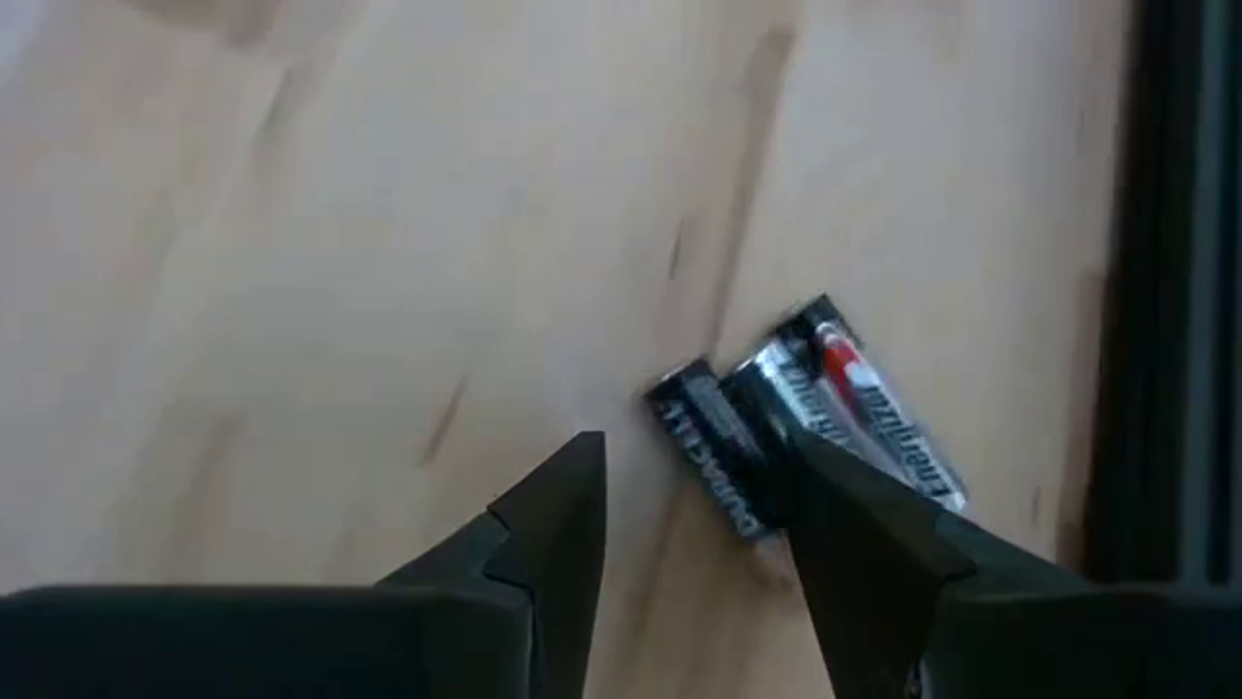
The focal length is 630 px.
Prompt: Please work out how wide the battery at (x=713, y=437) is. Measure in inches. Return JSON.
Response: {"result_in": 0.5}

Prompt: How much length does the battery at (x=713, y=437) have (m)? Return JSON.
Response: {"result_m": 0.031}

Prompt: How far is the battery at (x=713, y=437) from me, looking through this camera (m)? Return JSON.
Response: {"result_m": 0.111}

